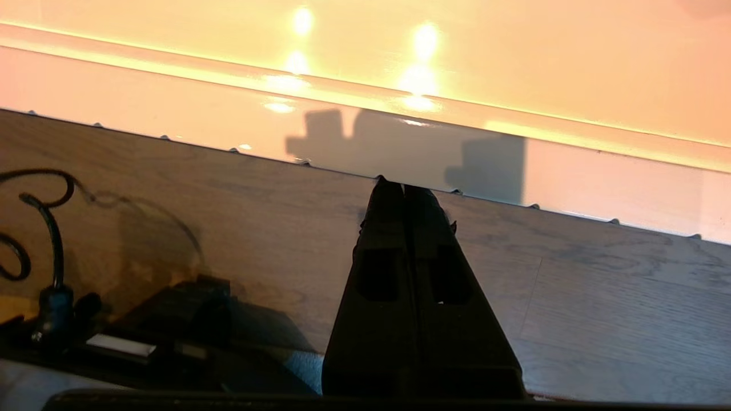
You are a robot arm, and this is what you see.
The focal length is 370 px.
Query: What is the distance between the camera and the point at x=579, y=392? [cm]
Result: 54.7 cm.
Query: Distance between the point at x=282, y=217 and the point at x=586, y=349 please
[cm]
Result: 48.8 cm.
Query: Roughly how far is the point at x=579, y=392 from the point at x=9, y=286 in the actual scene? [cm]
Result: 94.6 cm.
